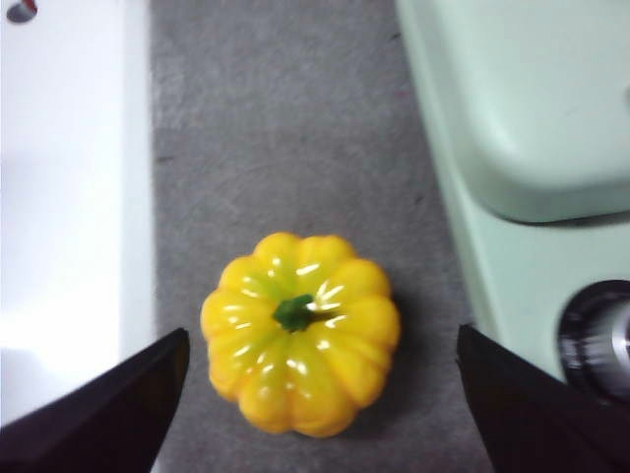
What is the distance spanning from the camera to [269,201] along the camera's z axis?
23.9cm

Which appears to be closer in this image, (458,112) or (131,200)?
(458,112)

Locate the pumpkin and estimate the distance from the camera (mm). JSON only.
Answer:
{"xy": [300, 330], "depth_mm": 163}

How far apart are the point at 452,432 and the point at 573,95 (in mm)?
145

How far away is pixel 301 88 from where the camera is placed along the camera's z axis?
0.263 metres

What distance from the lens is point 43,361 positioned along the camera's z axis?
0.707ft

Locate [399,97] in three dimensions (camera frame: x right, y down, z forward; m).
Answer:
(0.044, -0.080, 0.257)

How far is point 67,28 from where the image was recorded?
28.6 centimetres

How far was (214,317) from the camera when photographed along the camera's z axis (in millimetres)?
167

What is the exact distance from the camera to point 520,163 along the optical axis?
0.147m

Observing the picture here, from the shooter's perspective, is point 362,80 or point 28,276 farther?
point 362,80

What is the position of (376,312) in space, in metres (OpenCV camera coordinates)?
(0.020, 0.029, 0.165)

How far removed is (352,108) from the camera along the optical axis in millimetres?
256

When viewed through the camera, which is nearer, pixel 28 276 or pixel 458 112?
pixel 458 112

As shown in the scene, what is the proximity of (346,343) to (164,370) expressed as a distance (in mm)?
71

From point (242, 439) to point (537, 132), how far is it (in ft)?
0.570

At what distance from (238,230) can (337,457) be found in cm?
11.9

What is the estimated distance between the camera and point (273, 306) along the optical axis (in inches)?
6.56
